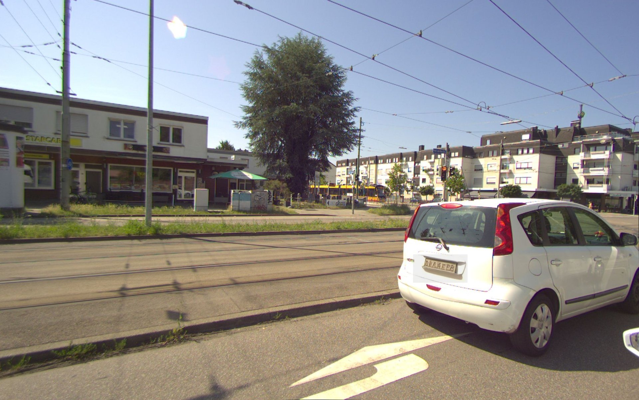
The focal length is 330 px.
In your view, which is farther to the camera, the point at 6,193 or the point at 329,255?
the point at 6,193

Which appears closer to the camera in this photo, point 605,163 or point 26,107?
point 26,107

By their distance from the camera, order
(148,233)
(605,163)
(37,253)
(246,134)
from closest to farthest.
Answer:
(37,253)
(148,233)
(246,134)
(605,163)

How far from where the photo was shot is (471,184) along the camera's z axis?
7304cm

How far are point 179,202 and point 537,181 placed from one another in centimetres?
6394

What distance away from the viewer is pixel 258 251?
7.89 meters

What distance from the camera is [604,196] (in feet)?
191

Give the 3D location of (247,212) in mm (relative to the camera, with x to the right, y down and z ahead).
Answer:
(-4922, 618, 21595)

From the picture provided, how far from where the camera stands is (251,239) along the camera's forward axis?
32.3 feet

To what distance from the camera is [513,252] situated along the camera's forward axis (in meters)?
3.21

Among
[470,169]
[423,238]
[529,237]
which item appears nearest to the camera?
[529,237]

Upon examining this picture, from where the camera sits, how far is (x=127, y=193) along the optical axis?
25.8 metres

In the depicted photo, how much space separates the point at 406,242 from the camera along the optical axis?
4110mm

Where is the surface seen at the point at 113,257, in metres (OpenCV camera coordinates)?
(-4.20, 1.07, 6.62)

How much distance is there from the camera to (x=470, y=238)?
3.51 m

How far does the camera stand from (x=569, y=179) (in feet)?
209

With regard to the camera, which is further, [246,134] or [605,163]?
[605,163]

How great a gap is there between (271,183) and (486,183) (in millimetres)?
55583

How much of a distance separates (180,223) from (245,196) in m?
12.2

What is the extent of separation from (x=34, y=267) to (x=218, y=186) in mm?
25283

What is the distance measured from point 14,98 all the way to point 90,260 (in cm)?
2194

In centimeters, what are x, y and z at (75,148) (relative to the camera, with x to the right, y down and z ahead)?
(-1685, -355, 2243)

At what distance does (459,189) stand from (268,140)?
137 feet
